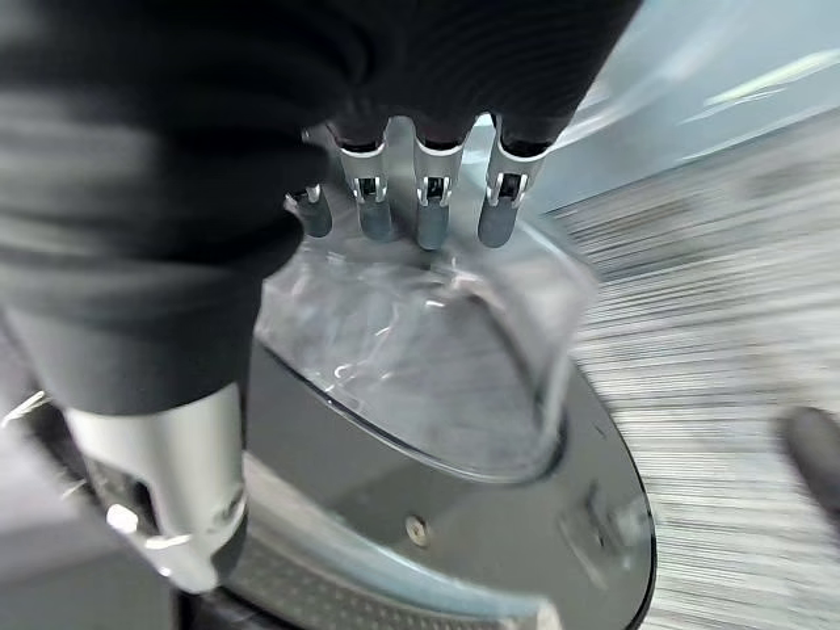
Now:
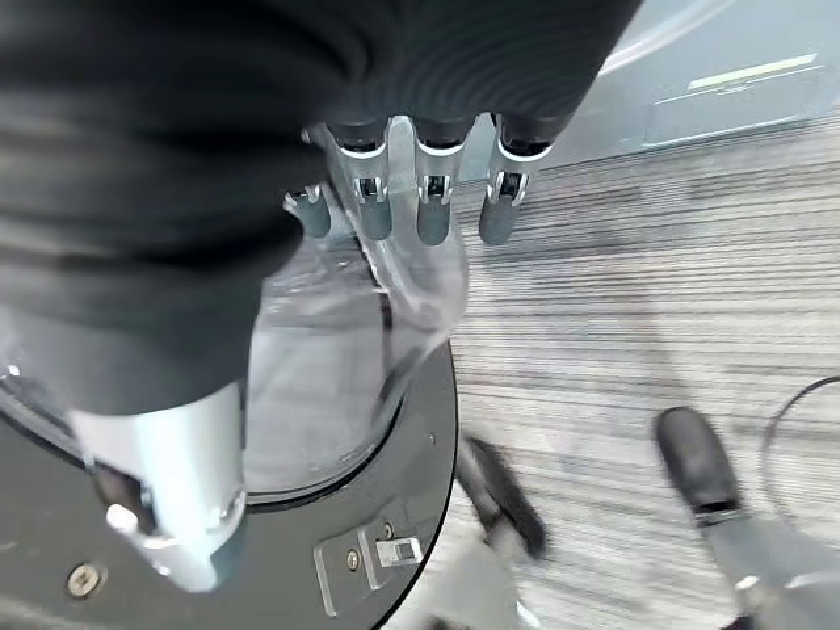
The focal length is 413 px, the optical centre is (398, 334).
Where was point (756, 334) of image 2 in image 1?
out of view
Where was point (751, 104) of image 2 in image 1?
[783, 100]
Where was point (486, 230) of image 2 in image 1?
on the gripper
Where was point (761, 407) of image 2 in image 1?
out of view
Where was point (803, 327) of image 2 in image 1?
out of view
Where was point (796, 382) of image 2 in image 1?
out of view
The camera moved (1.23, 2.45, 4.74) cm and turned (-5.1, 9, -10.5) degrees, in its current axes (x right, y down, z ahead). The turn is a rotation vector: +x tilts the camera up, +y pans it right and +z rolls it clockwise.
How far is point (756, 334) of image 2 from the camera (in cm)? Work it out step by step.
Match in image 1: out of view, so can't triangulate
Depth by eye ≈ 46.3 cm
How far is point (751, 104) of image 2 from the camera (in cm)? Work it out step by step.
Match in image 1: (783, 100)
Lens distortion: small
With the camera's turn undone = (783, 100) rotated by (5.1, -9, 10.5) degrees = (724, 147)
Shift in y = 147 − 104 = 43 px
Pixels from centre = 147 − 334 = -187 px
Depth = (focal length × move down − pixels from centre × move ahead) ÷ shift = (413 × 2.45 − (-187) × 4.74) ÷ 43 = (1011.85 − (-886.38)) ÷ 43 = 1898.23 ÷ 43 = 44.1 cm
